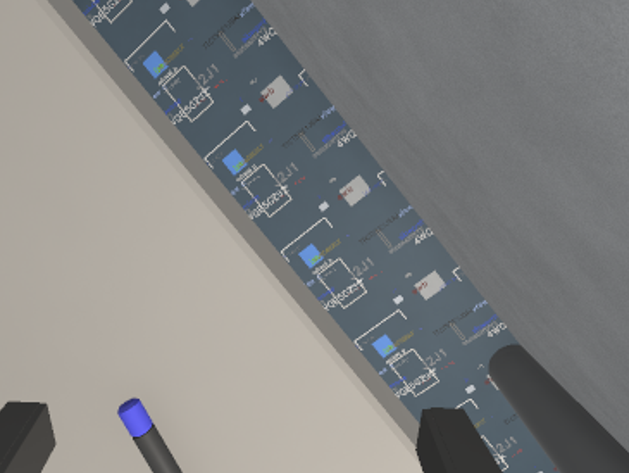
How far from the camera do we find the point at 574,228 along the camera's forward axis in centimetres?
21.1

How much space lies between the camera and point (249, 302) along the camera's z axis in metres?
0.138

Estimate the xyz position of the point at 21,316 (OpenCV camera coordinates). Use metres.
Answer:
(-0.088, 0.024, 0.140)

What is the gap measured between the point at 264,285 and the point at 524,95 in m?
0.100

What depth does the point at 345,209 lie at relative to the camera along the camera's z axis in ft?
2.954

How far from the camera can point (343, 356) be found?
14.5cm

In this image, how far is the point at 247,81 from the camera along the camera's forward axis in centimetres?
86.6

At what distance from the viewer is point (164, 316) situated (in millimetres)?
139

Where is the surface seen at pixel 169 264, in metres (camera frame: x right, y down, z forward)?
(-0.041, 0.008, 0.136)

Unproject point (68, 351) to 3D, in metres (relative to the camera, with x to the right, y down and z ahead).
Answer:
(-0.074, 0.034, 0.141)

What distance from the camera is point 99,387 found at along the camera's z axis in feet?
0.470

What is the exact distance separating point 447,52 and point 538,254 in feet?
0.500

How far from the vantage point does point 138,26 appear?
85.3 cm

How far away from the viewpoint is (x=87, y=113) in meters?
0.130
